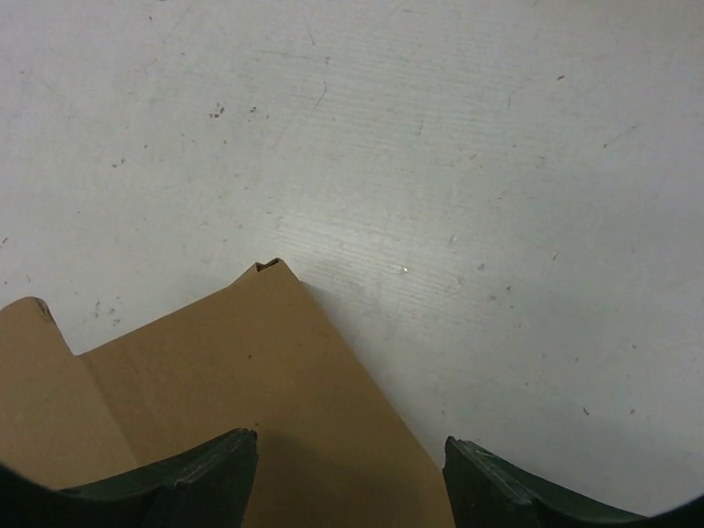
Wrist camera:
<question>I'd like the distance from the camera to the point at [481, 164]. I need it in m. Number only.</question>
<answer>0.245</answer>
<question>Give me the depth of the point at [200, 155]. I need it in m. Number only.</question>
<answer>0.285</answer>
<question>Which is closer to where the photo was taken from, the point at [651, 103] or the point at [190, 204]?</question>
<answer>point at [651, 103]</answer>
